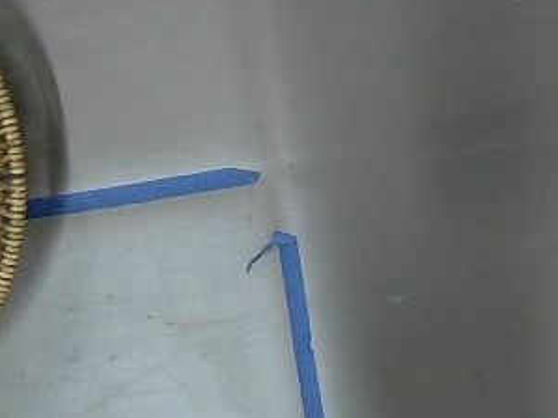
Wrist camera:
distance camera to the surface at (349, 150) ... 43.0 cm
distance camera to the surface at (168, 88) ... 43.3 cm
distance camera to the surface at (137, 306) ... 44.4 cm
distance camera to the surface at (334, 12) ... 42.5 cm
distance camera to the surface at (439, 256) ... 43.2 cm
distance camera to the surface at (280, 305) ... 43.9 cm
the surface at (168, 30) z-depth ... 43.1 cm
the surface at (439, 256) to the surface at (334, 12) dist ... 13.0 cm
